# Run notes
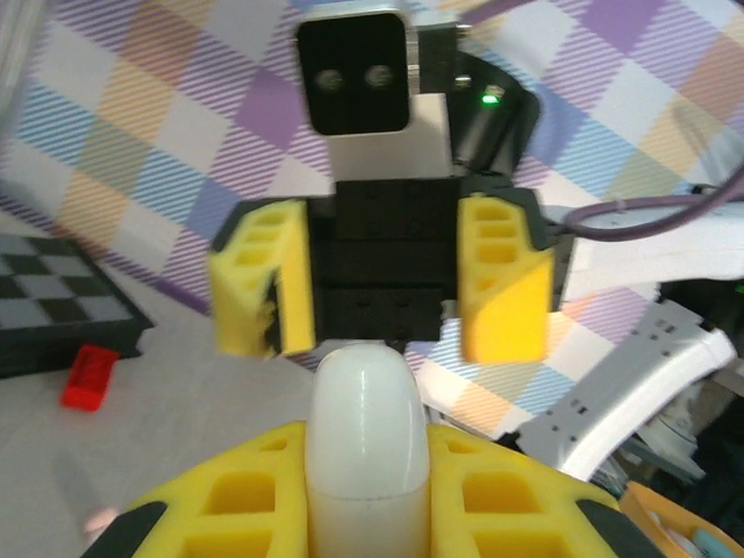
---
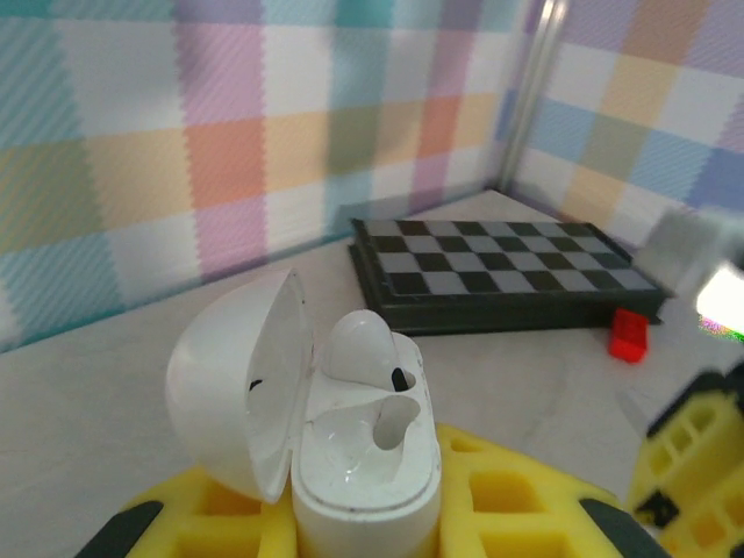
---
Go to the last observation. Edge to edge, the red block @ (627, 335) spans 3.8 cm.
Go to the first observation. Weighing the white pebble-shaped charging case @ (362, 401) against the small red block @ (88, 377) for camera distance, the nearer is the white pebble-shaped charging case.
